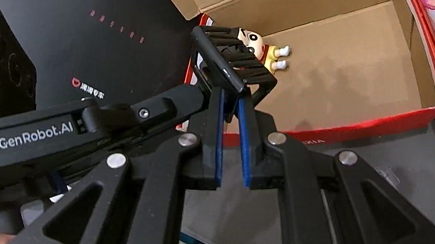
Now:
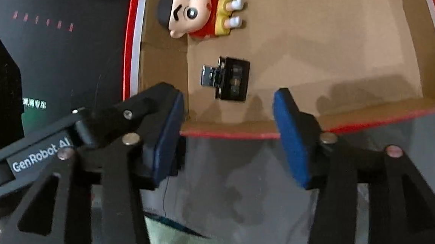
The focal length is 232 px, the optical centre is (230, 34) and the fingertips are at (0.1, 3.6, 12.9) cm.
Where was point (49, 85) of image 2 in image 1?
[115, 81]
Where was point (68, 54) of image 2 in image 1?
[135, 60]
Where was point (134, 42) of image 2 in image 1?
[195, 66]
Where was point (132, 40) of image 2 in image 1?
[194, 64]
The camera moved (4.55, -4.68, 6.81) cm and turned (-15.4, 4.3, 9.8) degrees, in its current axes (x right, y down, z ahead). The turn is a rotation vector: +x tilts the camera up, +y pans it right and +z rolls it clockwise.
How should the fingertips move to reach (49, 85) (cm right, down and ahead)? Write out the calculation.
Same point in image 1: (115, 81)
Lens distortion: too large to triangulate
Depth by eye ≈ 21.8 cm
Right of the camera ≈ -22.5 cm
Down from the camera ≈ 6.4 cm
Offset = (right, down, depth) - fingertips = (-22.5, 6.4, 21.8) - (0.1, 3.6, 12.9) = (-22.6, 2.8, 8.9) cm
Between the fingers? no
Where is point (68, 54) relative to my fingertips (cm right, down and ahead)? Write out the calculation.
Same point in image 1: (135, 60)
Lens distortion: too large to triangulate
Depth by eye ≈ 24.6 cm
Right of the camera ≈ -21.0 cm
Down from the camera ≈ 2.6 cm
Offset = (right, down, depth) - fingertips = (-21.0, 2.6, 24.6) - (0.1, 3.6, 12.9) = (-21.1, -1.0, 11.7) cm
Between the fingers? no
